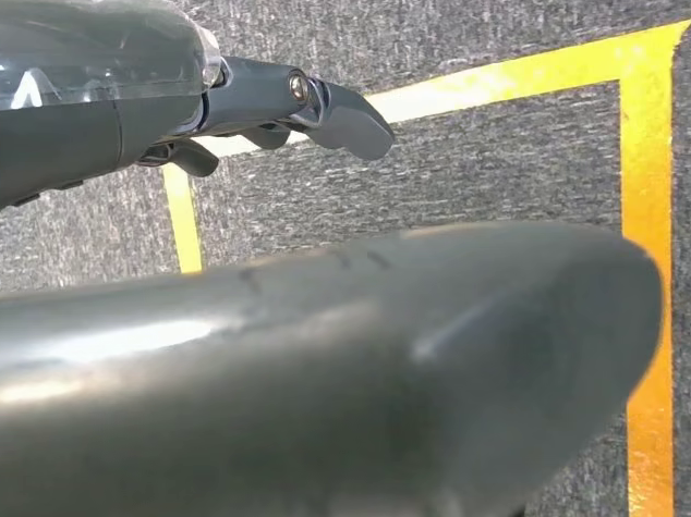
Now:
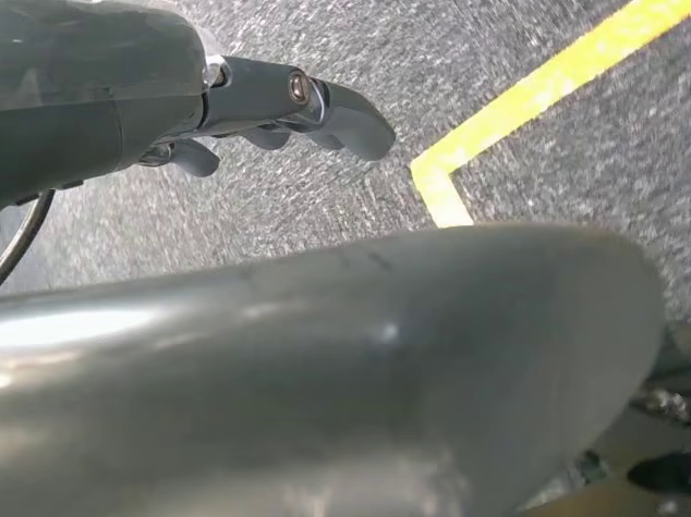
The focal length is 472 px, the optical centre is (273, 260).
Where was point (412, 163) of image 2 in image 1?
hidden
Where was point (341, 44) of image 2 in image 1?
out of view
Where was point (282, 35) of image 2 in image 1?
out of view
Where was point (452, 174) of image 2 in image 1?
hidden
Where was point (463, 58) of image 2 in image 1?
out of view
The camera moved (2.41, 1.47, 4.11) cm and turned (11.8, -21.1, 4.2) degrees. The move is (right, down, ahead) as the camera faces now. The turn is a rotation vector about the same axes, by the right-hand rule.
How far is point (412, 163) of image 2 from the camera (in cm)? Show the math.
In image 1: hidden, so can't triangulate
Depth ~ 67.8 cm
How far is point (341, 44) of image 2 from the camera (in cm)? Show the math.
In image 1: out of view, so can't triangulate
Depth ~ 74.0 cm
